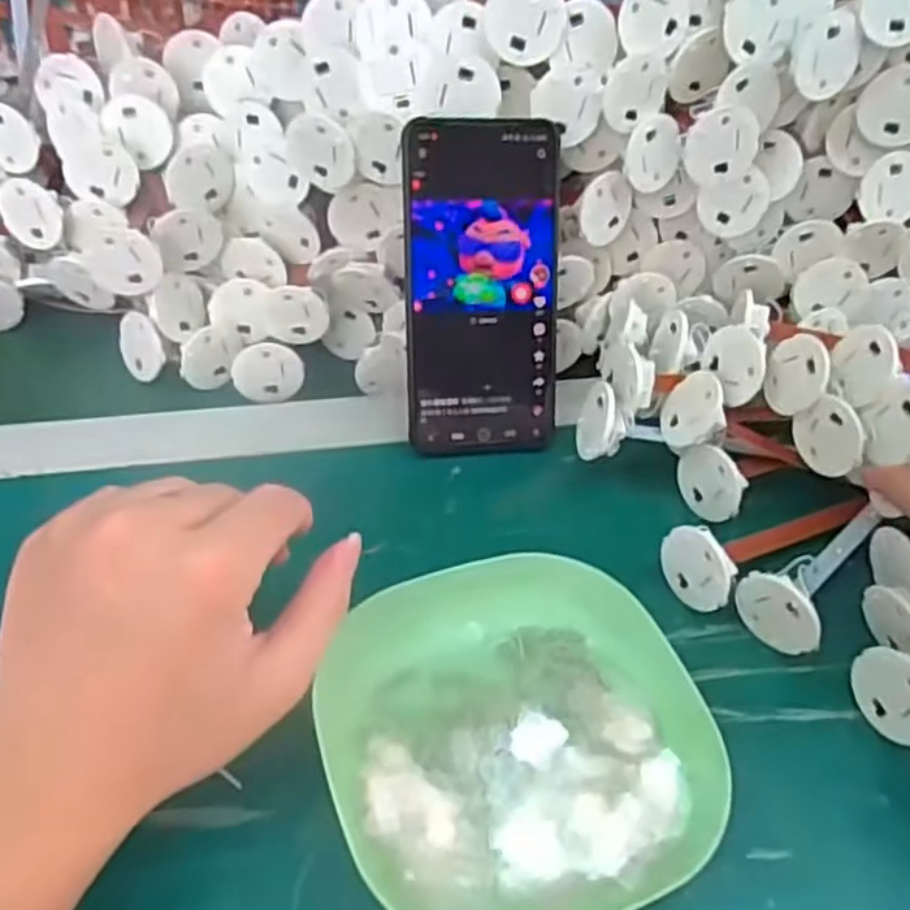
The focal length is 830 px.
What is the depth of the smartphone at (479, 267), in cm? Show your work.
Edges: (479, 119), (479, 452)
Actual size across the line of sight ≈ 17.0 cm
Apparent size = 452 - 119 = 333 px
Distance = focal length × actual size / apparent size = 830 × 17.0 / 333 = 42.4 cm
